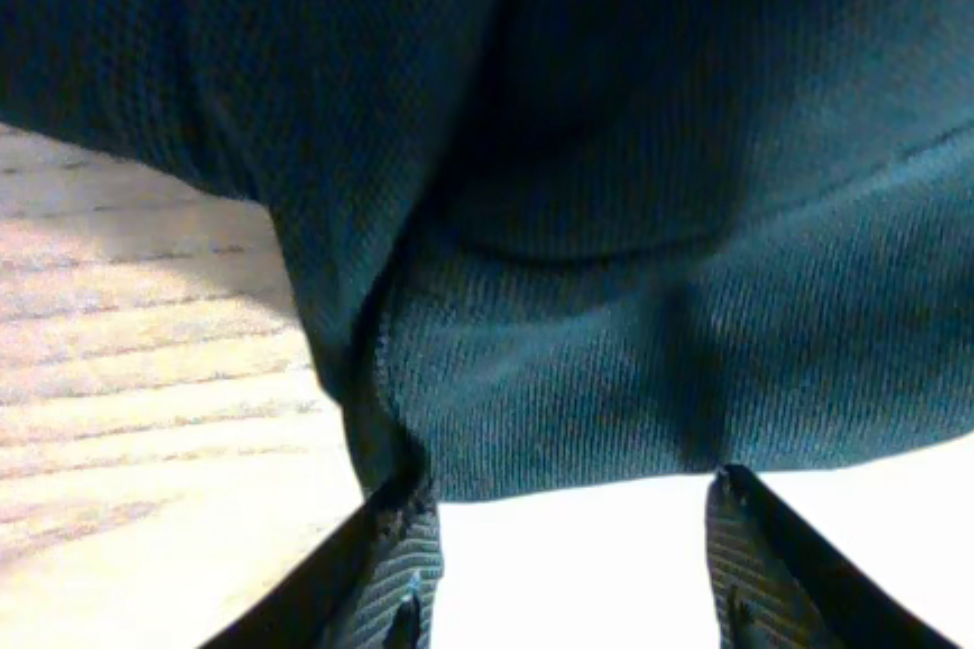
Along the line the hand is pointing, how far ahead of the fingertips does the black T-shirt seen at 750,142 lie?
~0.013 meters.
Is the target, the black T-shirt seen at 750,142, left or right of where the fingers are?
Right.
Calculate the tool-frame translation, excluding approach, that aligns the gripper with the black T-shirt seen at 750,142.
Right 0.022 meters, then up 0.045 meters.
